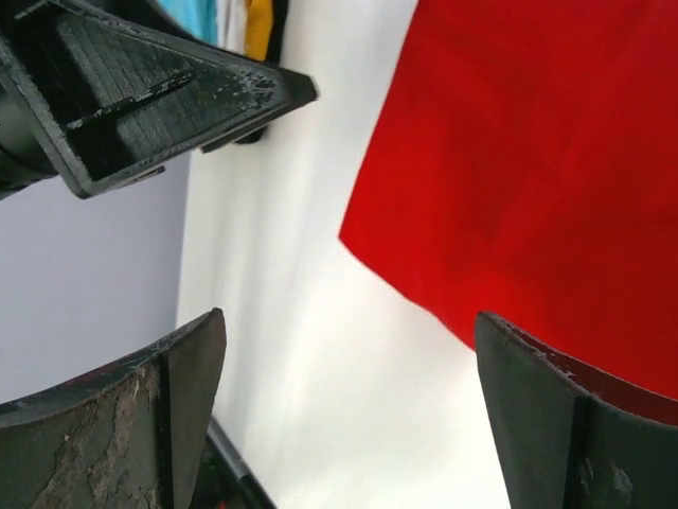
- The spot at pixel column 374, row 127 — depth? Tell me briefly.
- About 33.9 centimeters.
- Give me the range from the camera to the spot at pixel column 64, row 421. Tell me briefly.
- Estimated at 6.9 centimeters.
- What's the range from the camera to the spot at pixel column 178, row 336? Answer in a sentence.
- The spot at pixel column 178, row 336 sits about 11.9 centimeters away.
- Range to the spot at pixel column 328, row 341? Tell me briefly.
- 42.6 centimeters, roughly.
